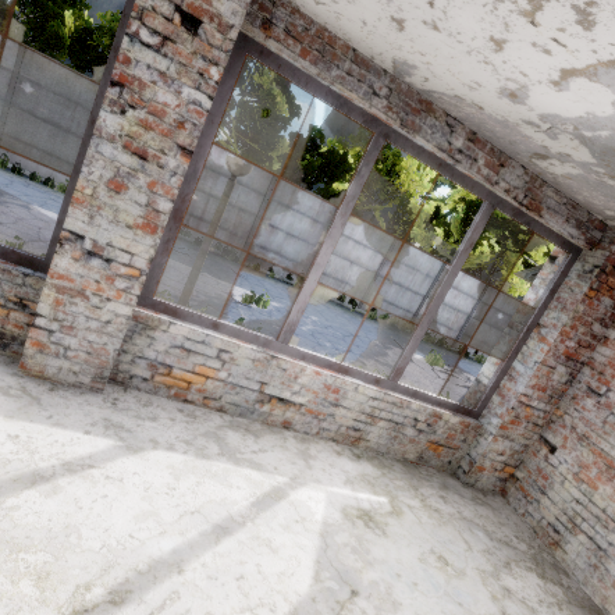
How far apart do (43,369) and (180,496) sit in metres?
1.48

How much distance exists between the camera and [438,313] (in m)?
21.7

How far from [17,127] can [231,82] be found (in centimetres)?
1569

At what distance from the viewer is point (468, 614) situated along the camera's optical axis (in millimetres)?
2964

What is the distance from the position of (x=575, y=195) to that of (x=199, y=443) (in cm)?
403

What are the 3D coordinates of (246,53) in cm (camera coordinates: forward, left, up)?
(341, 43, 184)

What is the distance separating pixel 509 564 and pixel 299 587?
2.32 meters

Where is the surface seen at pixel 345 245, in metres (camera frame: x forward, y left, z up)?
(19.30, -1.72, 2.60)

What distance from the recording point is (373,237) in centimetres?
1941

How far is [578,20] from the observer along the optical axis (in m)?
1.89

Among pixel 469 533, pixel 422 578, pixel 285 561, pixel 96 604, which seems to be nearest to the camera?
pixel 96 604

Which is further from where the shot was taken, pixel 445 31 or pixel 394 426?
pixel 394 426

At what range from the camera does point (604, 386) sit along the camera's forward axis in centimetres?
446

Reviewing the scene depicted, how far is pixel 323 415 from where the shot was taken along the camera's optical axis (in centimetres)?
441

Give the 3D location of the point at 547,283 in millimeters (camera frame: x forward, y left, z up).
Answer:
(4898, -2722, 263)

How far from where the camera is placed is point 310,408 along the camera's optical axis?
4.35m

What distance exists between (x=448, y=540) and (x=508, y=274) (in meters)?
28.5

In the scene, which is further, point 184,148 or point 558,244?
point 558,244

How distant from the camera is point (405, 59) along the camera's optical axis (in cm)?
315

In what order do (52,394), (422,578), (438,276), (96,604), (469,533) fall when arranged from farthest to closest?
1. (438,276)
2. (469,533)
3. (52,394)
4. (422,578)
5. (96,604)

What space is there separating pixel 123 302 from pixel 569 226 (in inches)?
165

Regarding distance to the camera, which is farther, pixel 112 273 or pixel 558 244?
pixel 558 244

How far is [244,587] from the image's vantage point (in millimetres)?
2436
